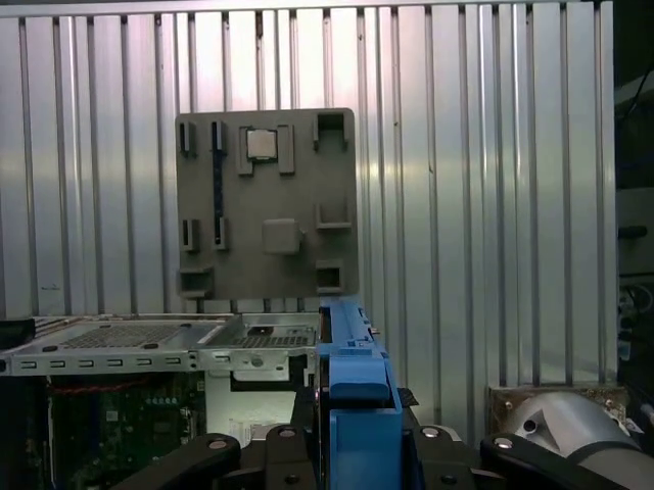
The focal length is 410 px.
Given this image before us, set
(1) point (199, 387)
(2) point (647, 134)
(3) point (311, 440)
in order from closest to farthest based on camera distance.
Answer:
1. (3) point (311, 440)
2. (1) point (199, 387)
3. (2) point (647, 134)

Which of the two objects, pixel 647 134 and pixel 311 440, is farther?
pixel 647 134

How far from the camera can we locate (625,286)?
4.203 ft

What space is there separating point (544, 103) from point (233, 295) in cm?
43.1

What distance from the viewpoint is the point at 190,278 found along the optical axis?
1.461ft

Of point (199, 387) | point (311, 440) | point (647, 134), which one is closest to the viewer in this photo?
point (311, 440)

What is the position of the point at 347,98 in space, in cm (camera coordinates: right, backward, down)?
(2.6, -47.5, -18.0)

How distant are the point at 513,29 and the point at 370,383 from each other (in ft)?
1.668

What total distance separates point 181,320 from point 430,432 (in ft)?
1.175

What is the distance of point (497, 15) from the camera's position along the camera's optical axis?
47.8 cm

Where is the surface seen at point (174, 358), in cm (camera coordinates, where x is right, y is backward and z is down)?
(-11.5, -30.8, 8.2)

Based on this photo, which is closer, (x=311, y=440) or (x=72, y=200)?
(x=311, y=440)

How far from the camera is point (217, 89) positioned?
474mm

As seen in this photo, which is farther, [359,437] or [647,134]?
[647,134]

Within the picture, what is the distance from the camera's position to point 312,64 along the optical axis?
47.4 cm

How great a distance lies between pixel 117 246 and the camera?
478 mm

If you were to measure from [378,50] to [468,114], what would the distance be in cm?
13.1

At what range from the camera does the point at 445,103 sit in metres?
0.476

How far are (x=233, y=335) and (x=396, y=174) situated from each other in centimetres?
26.1

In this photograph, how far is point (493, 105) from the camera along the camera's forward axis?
47.6 cm

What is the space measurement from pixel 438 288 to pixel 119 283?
0.379m

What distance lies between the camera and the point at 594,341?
1.578ft

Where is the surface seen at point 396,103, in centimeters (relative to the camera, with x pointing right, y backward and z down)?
(8.5, -48.0, -17.5)
